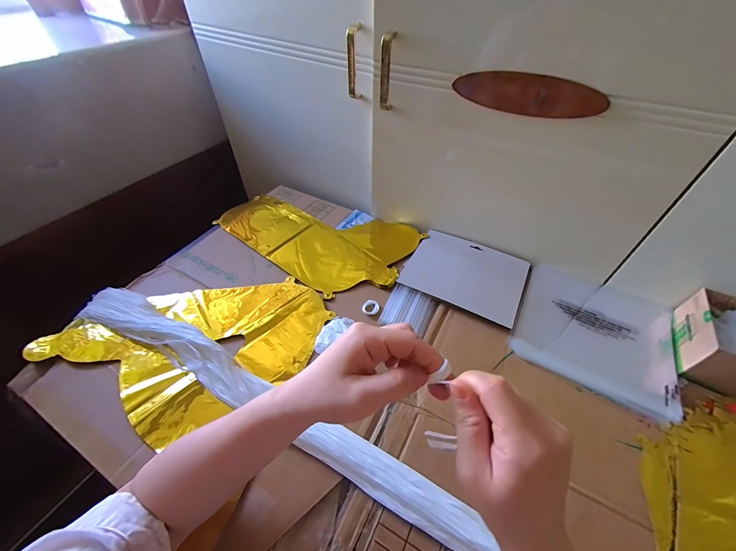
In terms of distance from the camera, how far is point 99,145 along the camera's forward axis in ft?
2.69

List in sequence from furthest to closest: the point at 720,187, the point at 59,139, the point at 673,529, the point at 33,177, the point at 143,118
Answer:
the point at 143,118
the point at 59,139
the point at 33,177
the point at 720,187
the point at 673,529

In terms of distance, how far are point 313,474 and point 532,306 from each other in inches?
16.03

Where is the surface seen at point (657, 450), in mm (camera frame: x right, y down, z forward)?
(355, 215, 382)

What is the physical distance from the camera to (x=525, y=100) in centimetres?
42.3

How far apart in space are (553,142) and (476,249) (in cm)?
27.0

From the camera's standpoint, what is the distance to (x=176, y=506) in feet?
0.87

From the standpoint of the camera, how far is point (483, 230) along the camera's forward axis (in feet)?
2.03

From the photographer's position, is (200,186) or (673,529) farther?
(200,186)

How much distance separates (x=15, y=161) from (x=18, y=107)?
0.346 ft

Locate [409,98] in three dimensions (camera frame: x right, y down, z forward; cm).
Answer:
(7.1, -30.6, 53.7)

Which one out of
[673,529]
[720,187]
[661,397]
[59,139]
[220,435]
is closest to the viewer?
[220,435]

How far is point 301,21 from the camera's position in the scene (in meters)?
1.24

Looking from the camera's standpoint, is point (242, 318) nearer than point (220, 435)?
No

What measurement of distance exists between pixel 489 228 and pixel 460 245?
0.240 ft

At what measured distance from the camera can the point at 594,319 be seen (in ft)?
1.65

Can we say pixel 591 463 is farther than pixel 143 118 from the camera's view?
No

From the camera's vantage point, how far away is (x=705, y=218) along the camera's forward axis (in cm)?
49.2

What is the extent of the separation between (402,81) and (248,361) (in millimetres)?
496

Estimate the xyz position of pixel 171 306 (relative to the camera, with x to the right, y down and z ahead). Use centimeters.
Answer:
(-32.5, 5.1, 51.5)

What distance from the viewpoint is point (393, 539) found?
1.051 ft

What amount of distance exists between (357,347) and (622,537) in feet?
1.20

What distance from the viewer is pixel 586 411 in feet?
1.33
